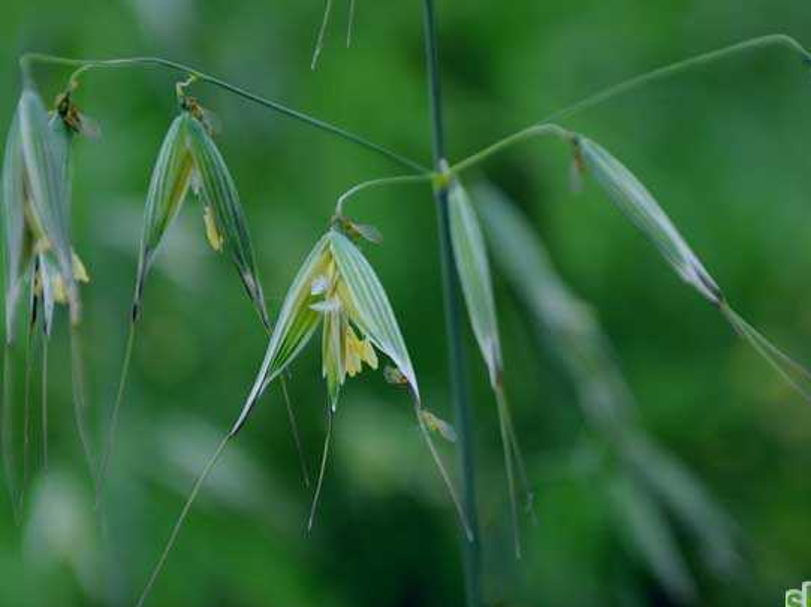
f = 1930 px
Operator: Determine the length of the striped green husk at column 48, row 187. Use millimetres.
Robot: 23
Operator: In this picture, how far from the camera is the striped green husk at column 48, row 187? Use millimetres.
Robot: 186
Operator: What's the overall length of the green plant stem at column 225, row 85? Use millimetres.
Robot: 40
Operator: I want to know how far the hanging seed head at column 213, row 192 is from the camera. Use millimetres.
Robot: 192
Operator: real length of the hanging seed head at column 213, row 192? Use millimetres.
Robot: 25
